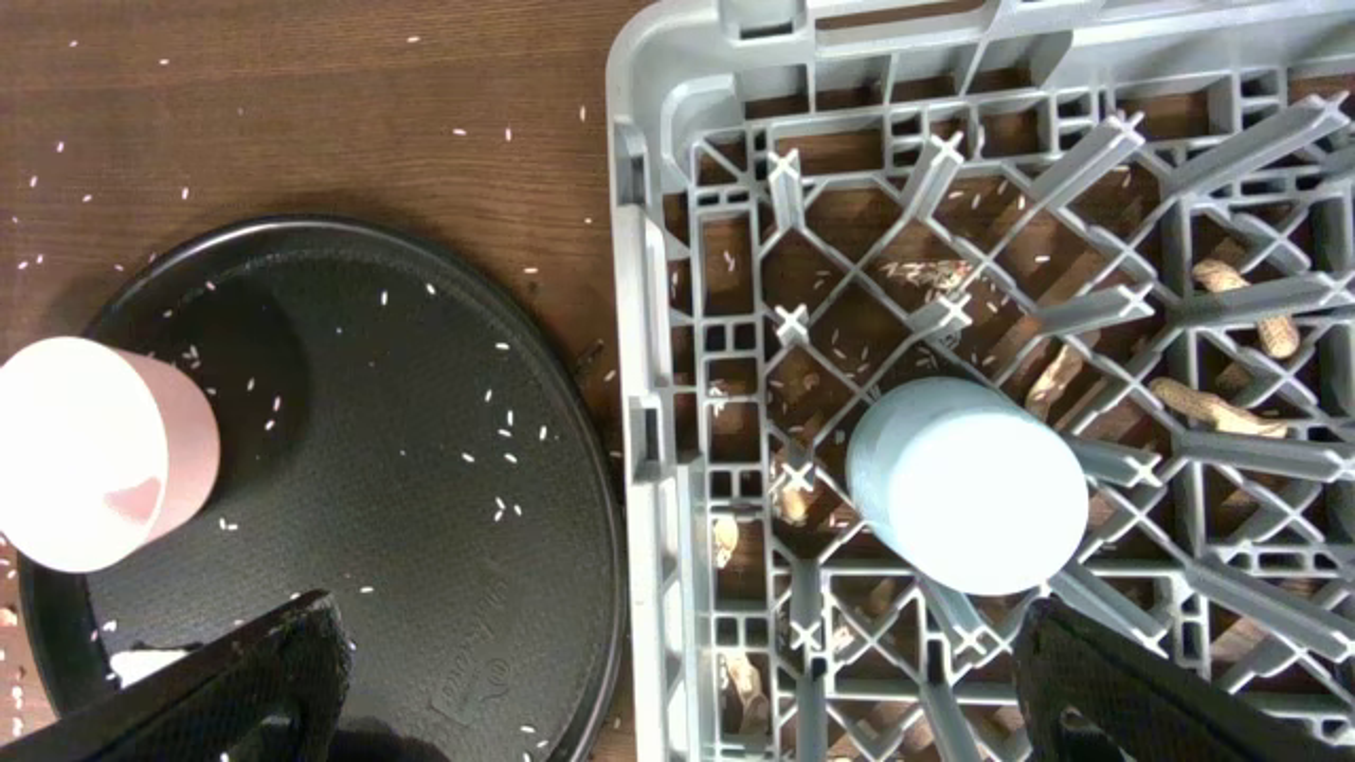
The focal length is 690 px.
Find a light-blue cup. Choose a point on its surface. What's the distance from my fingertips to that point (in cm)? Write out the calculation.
Where the fingertips would meet: at (670, 632), depth ≈ 9.5 cm
Light-blue cup: at (966, 483), depth ≈ 20.4 cm
Forward = object depth − fingertip depth = 20.4 − 9.5 = 10.9 cm
Right of the fingertips ≈ 8.8 cm
Down from the fingertips ≈ -0.4 cm
Total distance = √(forward² + right² + down²) = √(10.9² + 8.8² + (-0.4)²) = 14.0 cm
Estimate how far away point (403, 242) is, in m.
0.35
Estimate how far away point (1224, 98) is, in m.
0.28
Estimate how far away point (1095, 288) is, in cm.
28.5
